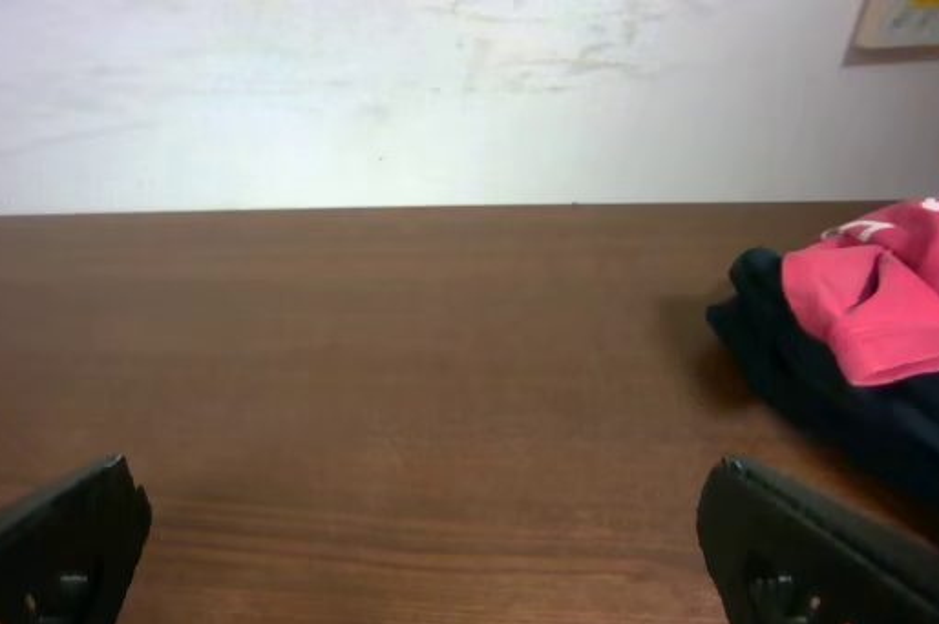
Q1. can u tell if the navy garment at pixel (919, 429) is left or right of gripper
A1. right

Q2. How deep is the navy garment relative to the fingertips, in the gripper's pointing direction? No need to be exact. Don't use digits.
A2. six inches

